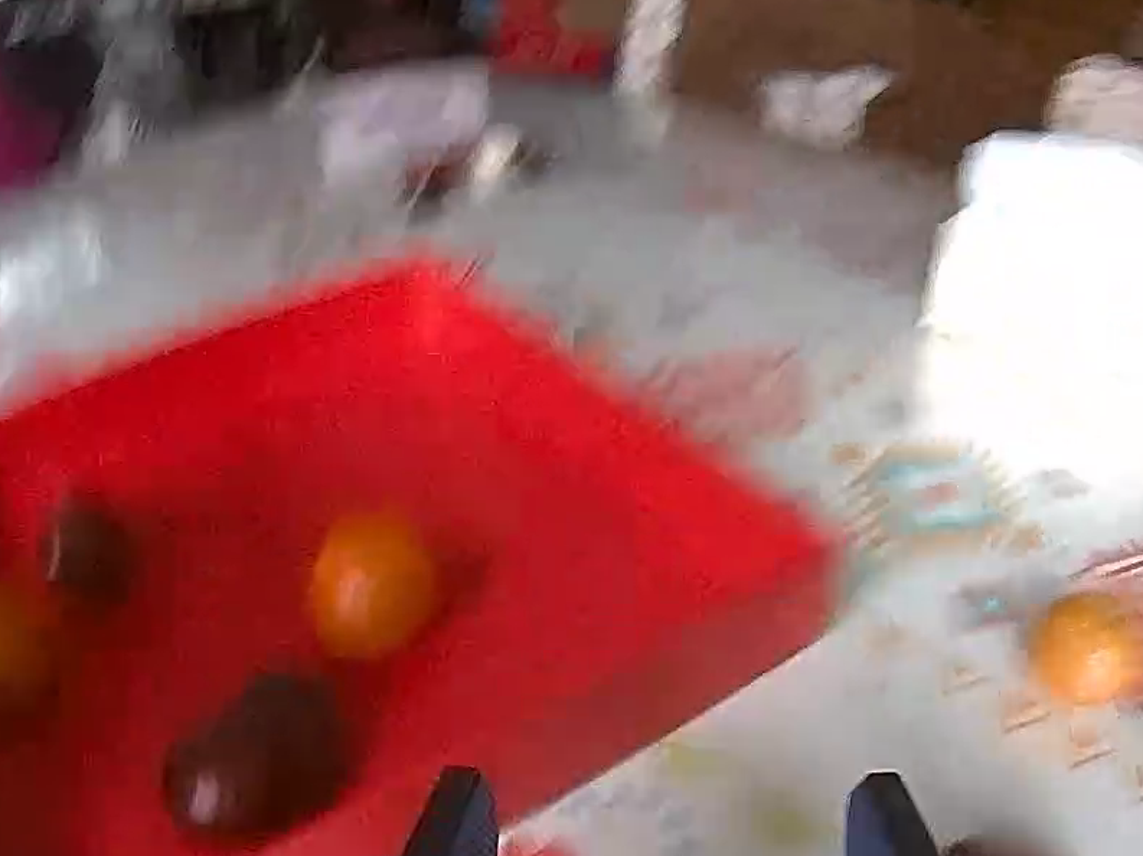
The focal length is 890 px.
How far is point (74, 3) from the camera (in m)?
3.26
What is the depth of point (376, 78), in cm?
81.8
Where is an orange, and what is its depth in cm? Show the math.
Location: (374, 597)
Endpoints: (374, 513), (374, 659)
Size in pixels = 659 - 513 = 146 px
Actual size ≈ 3.7 cm
Distance from the camera = focal length * actual size / size in pixels = 890 * 3.7 / 146 = 22.6 cm
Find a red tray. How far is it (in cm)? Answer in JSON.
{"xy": [621, 584], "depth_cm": 24.8}
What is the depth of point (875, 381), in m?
0.35
